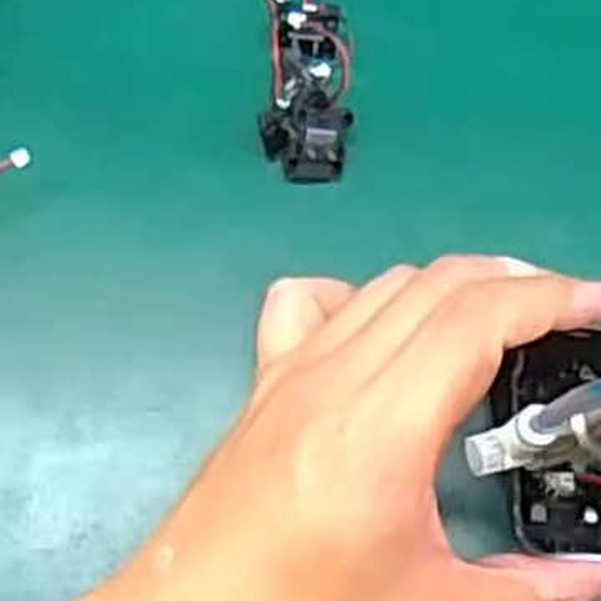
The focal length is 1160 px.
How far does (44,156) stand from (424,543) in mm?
187

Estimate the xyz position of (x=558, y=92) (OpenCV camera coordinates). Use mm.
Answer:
(87, -70, 398)

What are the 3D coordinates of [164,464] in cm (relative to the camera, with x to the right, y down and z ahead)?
(-4.4, 5.3, 37.5)

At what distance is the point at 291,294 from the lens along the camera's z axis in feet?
1.175

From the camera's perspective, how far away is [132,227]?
39.3 cm

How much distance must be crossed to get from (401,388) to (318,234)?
99 mm

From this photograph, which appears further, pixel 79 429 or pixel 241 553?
pixel 79 429

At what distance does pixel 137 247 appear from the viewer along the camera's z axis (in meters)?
0.392

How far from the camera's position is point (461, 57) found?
15.87 inches

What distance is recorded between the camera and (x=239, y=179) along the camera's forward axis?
0.397m

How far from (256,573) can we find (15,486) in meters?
0.107

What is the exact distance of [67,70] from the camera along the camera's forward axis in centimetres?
40.4

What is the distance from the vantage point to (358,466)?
299 millimetres

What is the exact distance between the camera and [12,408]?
38.0 centimetres

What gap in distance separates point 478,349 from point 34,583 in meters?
0.164

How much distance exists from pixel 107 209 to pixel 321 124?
0.077 m

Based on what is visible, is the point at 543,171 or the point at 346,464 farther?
the point at 543,171

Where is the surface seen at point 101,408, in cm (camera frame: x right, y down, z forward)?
(-6.5, 3.5, 38.0)

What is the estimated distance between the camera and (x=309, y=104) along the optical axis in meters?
0.382

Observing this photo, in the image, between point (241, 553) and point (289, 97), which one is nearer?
point (241, 553)

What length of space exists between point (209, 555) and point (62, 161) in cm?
15.3
